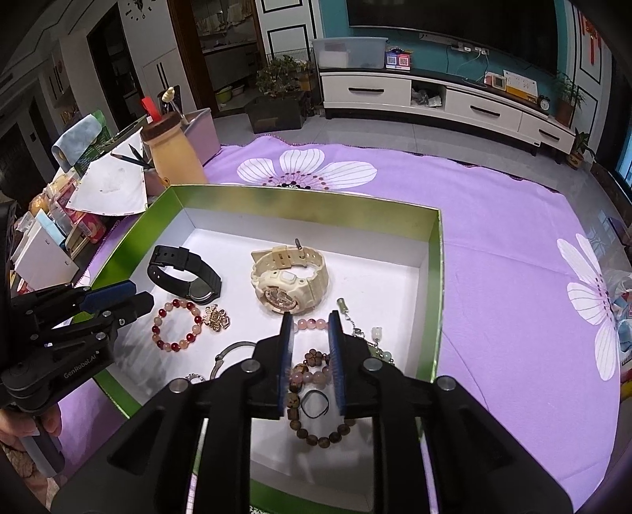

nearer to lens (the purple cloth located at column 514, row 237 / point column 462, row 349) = point column 462, row 349
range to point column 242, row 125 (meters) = 1.82
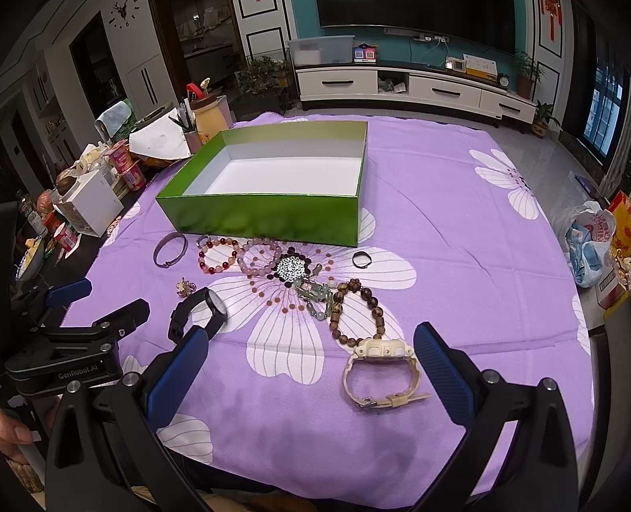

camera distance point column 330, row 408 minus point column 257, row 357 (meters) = -0.04
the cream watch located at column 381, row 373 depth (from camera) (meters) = 0.20
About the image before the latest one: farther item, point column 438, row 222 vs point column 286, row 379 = point column 438, row 222
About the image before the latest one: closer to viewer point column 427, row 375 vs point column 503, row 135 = point column 427, row 375
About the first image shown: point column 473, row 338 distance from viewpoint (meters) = 0.17
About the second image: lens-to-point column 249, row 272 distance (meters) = 0.28
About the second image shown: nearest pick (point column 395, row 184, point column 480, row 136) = point column 395, row 184
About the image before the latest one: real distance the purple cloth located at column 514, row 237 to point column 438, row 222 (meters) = 0.17
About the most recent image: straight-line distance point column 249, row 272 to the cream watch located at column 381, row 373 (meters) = 0.18
